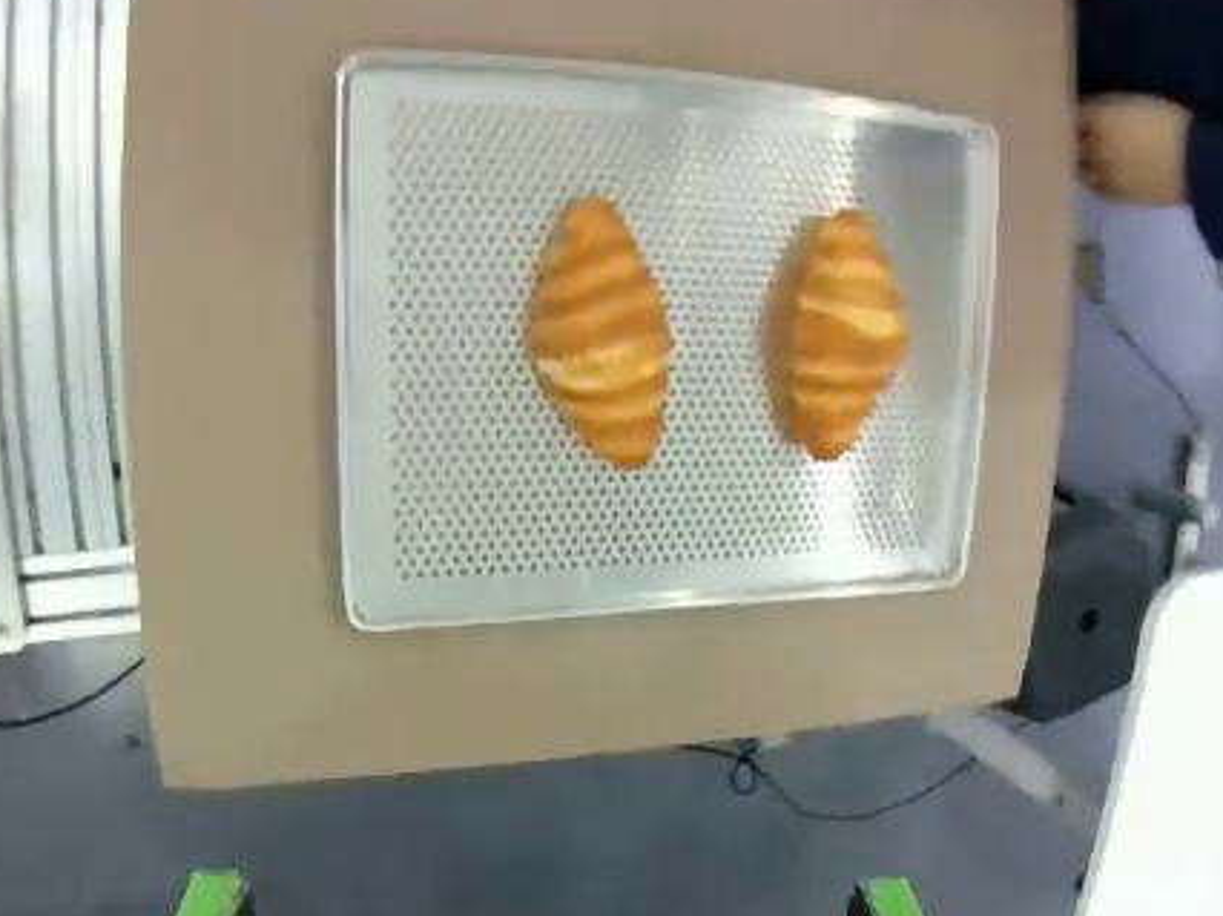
### Is the arm less likely to bump nearby things while moving the perforated silver metal tray at (480, 512) than while moving the croissant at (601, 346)?
no

### If the perforated silver metal tray at (480, 512) and the croissant were each laid flat in a case, which would need the longer case, the croissant or the perforated silver metal tray at (480, 512)?
the perforated silver metal tray

